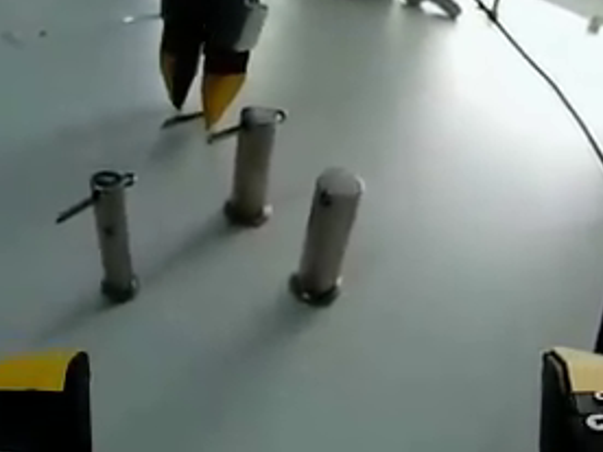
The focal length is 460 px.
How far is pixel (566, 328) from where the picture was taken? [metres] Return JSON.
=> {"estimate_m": 0.229}
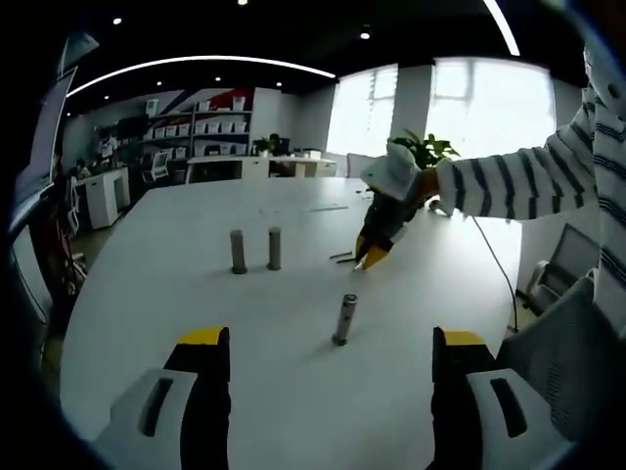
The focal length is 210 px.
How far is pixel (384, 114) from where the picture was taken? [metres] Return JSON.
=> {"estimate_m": 2.881}
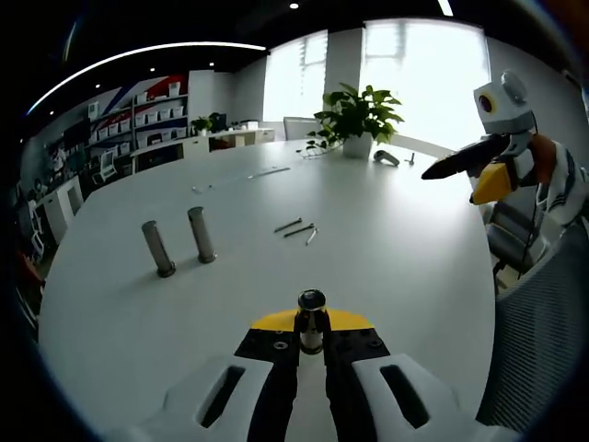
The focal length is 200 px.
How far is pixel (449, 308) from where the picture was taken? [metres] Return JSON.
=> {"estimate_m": 0.159}
